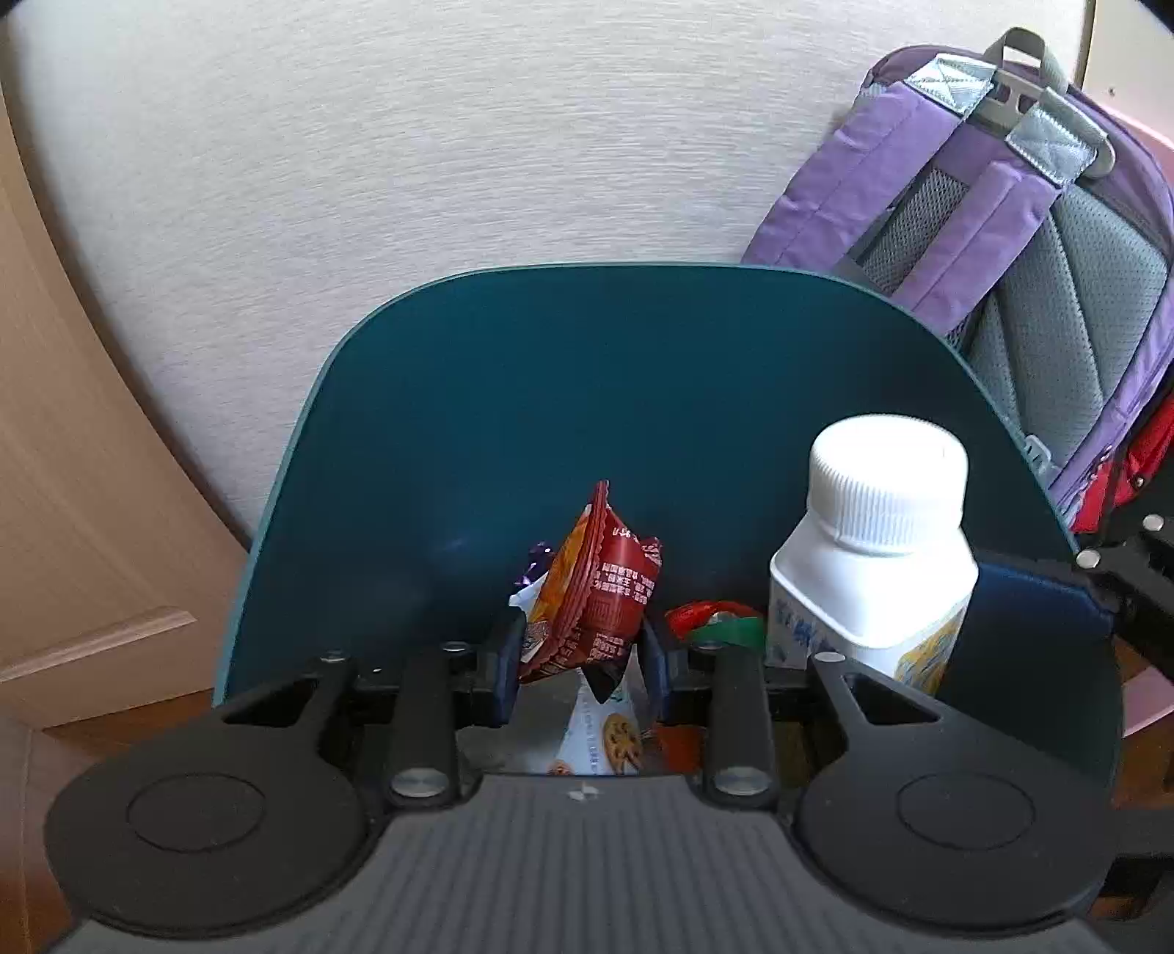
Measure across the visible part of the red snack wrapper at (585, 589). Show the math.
True size ≈ 2.8 cm
Edges: (547, 575), (643, 611)
Size in pixels = √((643 - 547)² + (611 - 575)²) = 103 px
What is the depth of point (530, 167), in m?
0.381
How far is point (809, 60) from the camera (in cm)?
31.5
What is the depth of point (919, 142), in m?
0.237
